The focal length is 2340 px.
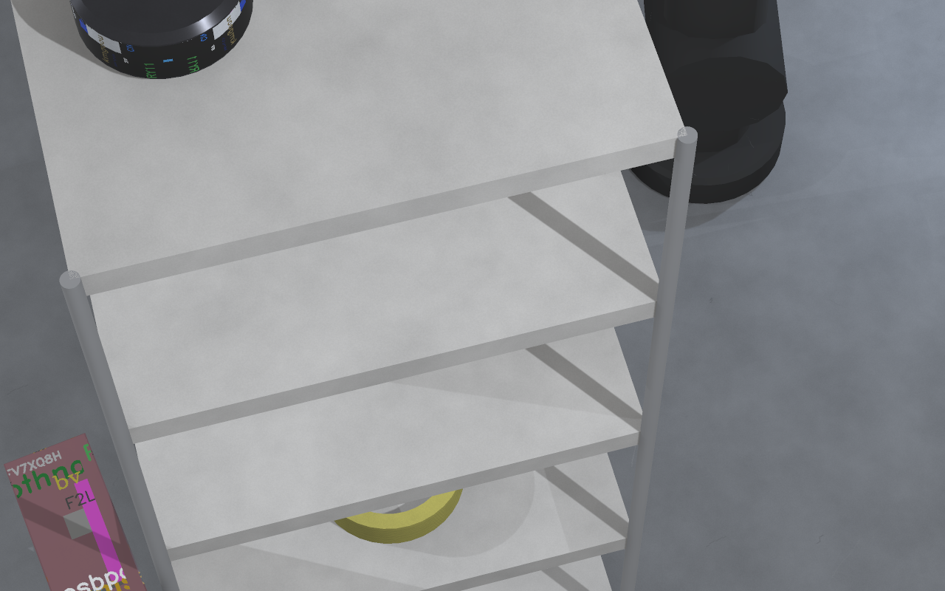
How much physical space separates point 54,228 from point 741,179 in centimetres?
53.1

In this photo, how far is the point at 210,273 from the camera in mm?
1225

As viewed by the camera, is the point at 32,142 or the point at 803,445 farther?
the point at 32,142

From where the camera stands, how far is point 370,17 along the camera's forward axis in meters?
1.112

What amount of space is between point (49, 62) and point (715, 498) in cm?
74.6

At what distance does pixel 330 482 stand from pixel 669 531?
0.413 meters

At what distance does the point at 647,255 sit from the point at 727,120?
51.8 centimetres

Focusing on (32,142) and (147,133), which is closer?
(147,133)

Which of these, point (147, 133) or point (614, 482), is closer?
point (147, 133)

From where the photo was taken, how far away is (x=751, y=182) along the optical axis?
1.803 metres

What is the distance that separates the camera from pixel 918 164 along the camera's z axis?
71.98 inches

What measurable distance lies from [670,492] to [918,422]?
0.192m

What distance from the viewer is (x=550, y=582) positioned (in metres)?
1.643

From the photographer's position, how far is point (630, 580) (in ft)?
5.062

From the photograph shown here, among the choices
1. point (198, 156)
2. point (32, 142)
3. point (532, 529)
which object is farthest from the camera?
point (32, 142)

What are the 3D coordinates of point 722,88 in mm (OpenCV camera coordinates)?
(181, -150, 1689)

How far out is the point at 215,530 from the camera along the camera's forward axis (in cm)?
132.4

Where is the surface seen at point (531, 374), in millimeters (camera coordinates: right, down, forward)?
(35, 46, 1371)

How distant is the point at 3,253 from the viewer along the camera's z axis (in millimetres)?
1797

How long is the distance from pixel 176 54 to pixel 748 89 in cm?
70.3

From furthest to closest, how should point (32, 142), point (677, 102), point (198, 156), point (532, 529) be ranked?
point (32, 142) > point (677, 102) > point (532, 529) > point (198, 156)

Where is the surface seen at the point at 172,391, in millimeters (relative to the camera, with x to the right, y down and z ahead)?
(-153, 49, 1192)

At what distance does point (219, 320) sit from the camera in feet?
3.976
